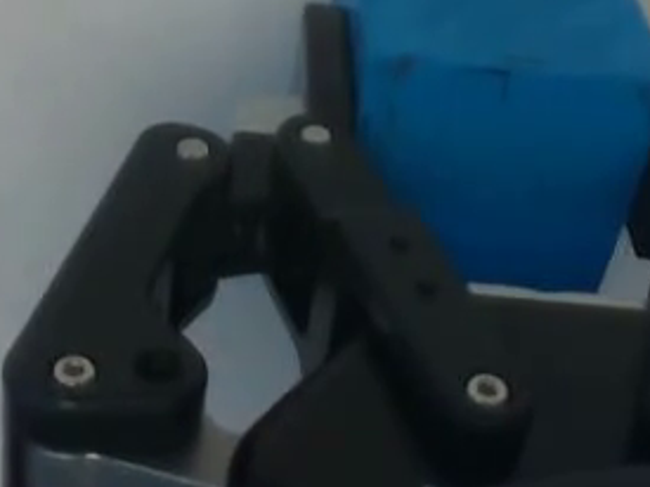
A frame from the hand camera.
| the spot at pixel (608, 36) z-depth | 9 inches |
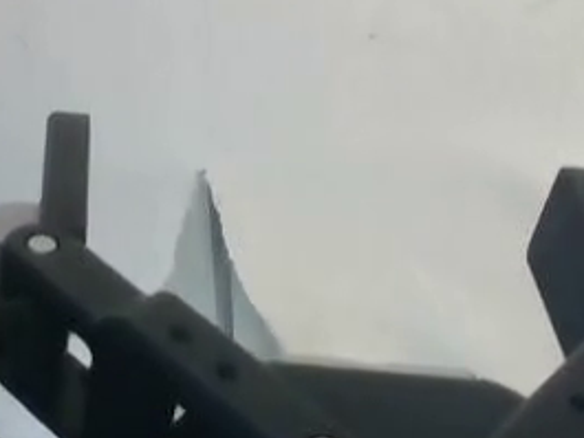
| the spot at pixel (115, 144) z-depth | 25 inches |
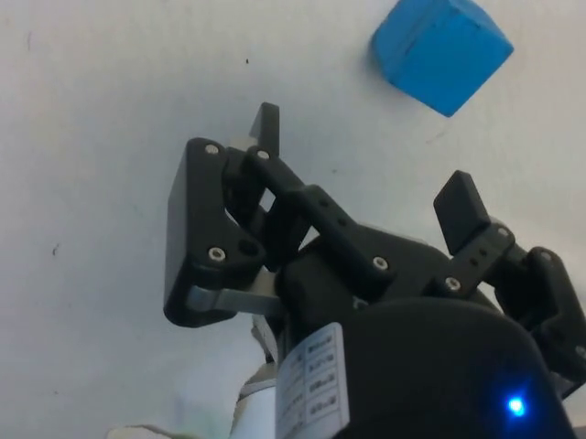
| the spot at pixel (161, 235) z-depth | 17 inches |
